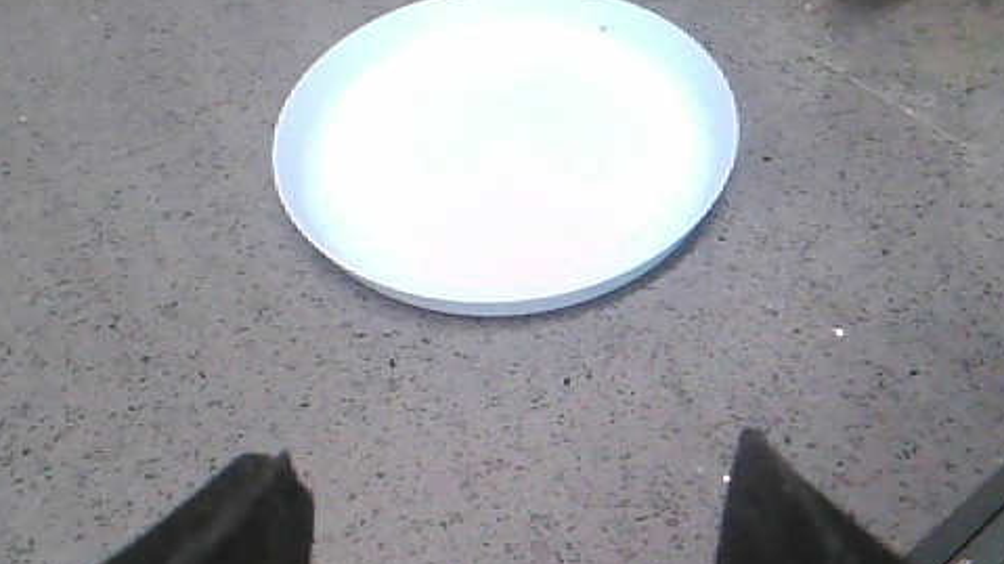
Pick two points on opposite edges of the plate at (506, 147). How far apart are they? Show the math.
Actual size ≈ 18.0 cm
Edge pixels: (273, 150), (734, 150)
Size in the image = 734 - 273 = 461 px
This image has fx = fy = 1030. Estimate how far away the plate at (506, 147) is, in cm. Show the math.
Distance = focal length × actual size / size in the image = 1030 × 18.0 / 461 = 40.2 cm
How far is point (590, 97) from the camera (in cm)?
43.5
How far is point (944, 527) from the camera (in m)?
0.31
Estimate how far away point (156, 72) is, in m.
0.47
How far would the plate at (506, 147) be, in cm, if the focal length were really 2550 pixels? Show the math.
Distance = focal length × actual size / size in the image = 2550 × 18.0 / 461 = 99.6 cm
